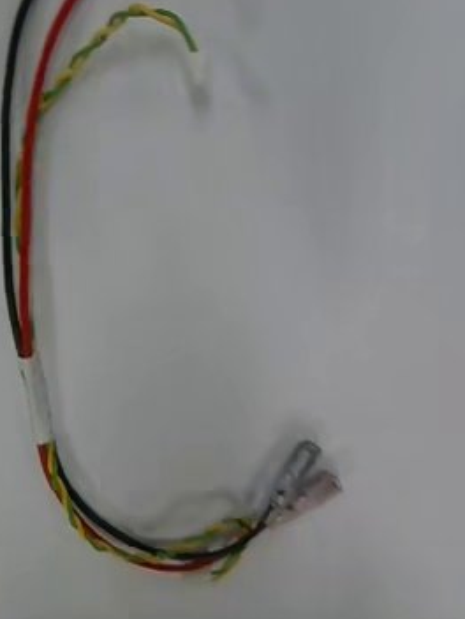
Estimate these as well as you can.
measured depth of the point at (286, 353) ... 16.4 cm
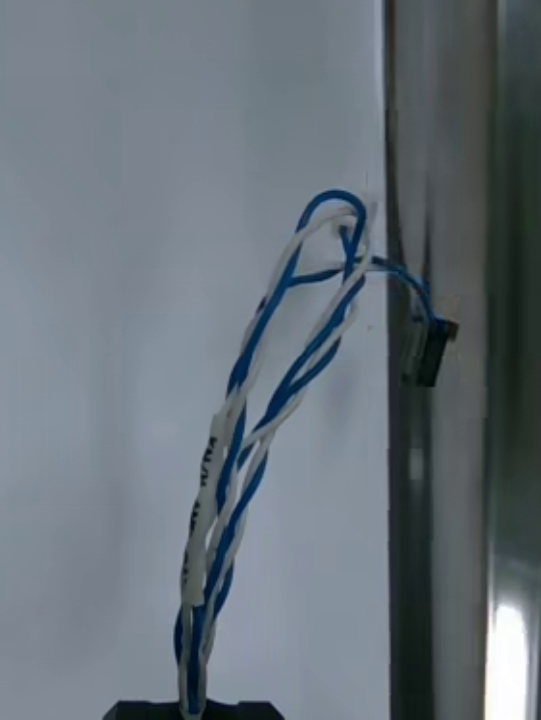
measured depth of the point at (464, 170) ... 13.5 cm
